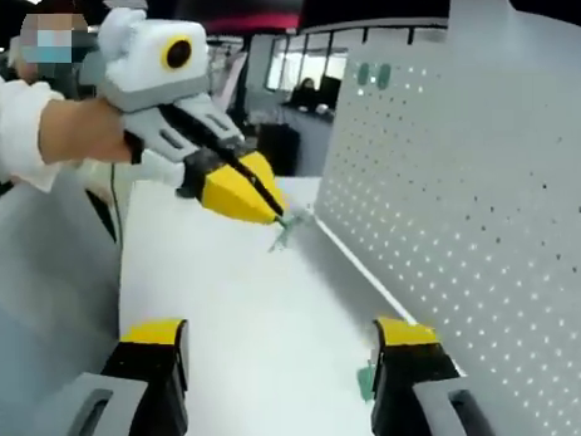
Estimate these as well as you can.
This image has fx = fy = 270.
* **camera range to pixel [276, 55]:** 471 cm
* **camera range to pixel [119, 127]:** 17 cm
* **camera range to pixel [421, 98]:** 31 cm
